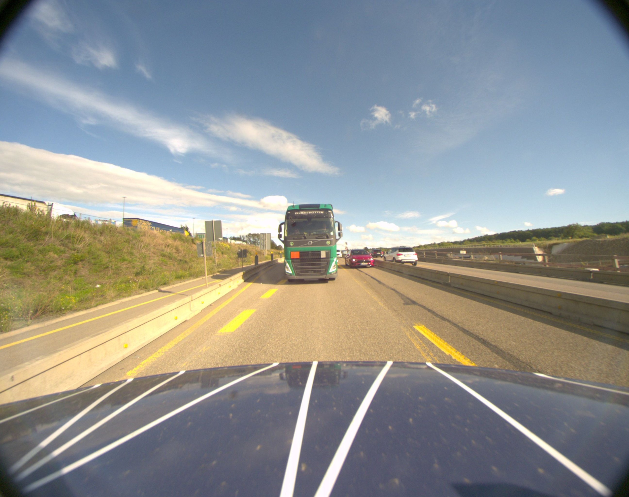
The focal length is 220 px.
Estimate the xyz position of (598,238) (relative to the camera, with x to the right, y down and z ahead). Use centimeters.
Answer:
(7027, -301, 5488)

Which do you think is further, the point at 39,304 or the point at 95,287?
the point at 95,287

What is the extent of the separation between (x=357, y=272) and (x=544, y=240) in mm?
102646

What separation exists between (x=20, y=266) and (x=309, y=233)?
37.9 ft

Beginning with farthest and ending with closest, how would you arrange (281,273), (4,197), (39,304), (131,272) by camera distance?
1. (4,197)
2. (281,273)
3. (131,272)
4. (39,304)

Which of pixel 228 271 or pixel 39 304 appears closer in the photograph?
pixel 39 304

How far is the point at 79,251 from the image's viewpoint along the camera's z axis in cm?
1179

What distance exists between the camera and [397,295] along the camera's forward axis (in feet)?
24.7

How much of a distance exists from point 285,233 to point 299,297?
317 centimetres

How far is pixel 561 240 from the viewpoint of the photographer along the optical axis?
66.7 metres

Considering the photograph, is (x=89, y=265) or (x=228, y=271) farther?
(x=228, y=271)

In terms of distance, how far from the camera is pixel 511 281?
997 cm

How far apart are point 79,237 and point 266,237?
28276mm

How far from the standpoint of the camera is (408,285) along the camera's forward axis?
911 centimetres

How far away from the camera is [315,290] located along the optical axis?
29.1ft

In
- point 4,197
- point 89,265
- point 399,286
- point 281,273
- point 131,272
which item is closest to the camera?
point 399,286

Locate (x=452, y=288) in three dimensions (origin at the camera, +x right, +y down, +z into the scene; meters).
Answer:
(4.92, 1.34, 7.92)

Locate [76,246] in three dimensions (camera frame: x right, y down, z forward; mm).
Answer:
(-12851, -236, 11879)

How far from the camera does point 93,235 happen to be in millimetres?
14192

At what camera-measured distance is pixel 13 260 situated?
28.3 feet

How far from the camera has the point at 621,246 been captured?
160 ft

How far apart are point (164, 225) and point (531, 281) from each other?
2047 inches

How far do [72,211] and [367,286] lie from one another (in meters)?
38.4
